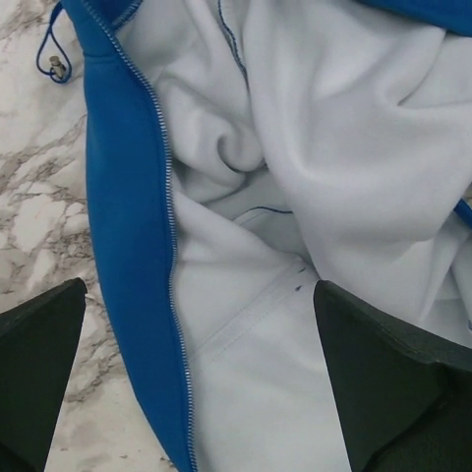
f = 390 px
**Question:** Report the distance the zipper teeth near x=96, y=17 lies ahead of the fingertips along the gripper's heading.
**Answer:** 18.4 cm

**Question:** Could you tell me how far to the left or right the zipper teeth near x=96, y=17 is from the fingers?
**Answer:** 6.9 cm to the left

